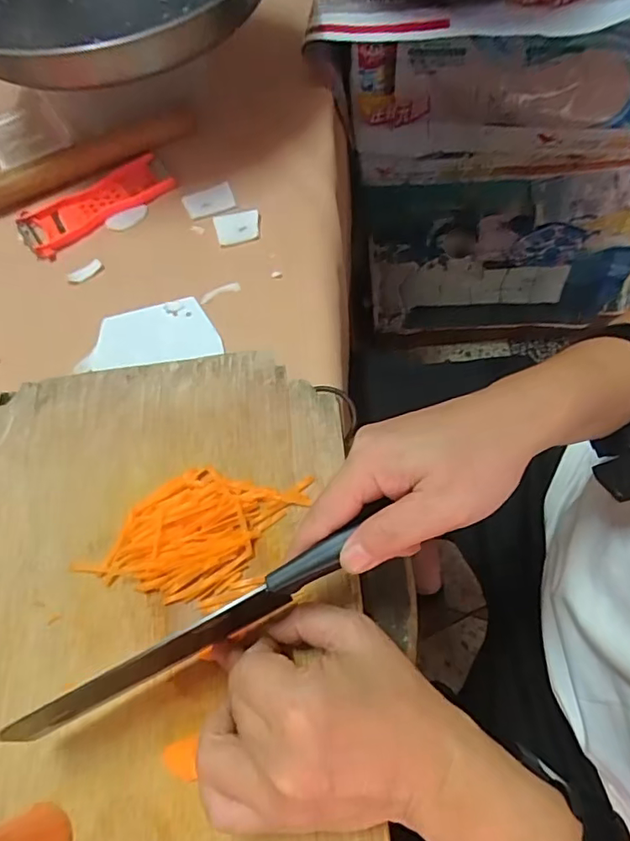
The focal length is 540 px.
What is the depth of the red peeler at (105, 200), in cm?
59.7
